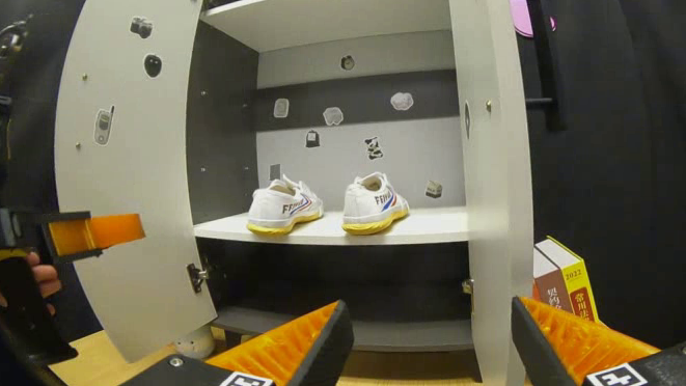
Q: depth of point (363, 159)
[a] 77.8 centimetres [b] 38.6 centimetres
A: [a] 77.8 centimetres
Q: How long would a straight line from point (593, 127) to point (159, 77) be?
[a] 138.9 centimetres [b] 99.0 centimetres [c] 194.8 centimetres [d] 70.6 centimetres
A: [b] 99.0 centimetres
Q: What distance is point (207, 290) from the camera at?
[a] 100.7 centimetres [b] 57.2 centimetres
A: [b] 57.2 centimetres
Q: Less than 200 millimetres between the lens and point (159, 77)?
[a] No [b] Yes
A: [a] No
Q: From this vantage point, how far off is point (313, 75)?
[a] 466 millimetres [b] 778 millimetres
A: [b] 778 millimetres
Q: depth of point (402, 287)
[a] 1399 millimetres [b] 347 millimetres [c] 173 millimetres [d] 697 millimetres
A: [d] 697 millimetres
